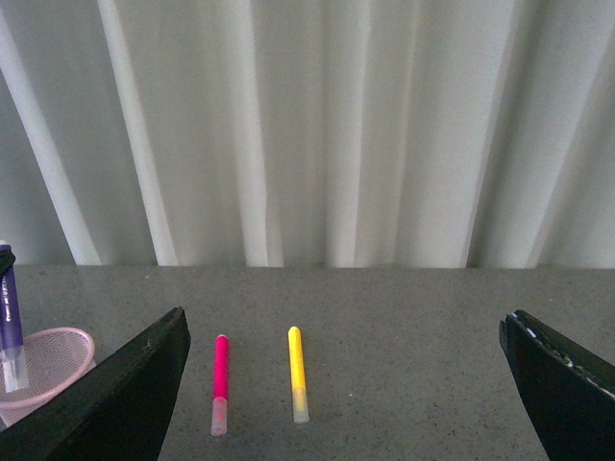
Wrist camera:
Input: Ignoring the half of the frame that the cup at pixel x=43, y=360 is missing from, which half remains to look at, left or right?
a. right
b. left
Output: b. left
Input: If the cup at pixel x=43, y=360 were knocked straight sideways toward the farther of the photo's left and right edges, which edge would it head for, right or left?
a. right
b. left
Output: a. right
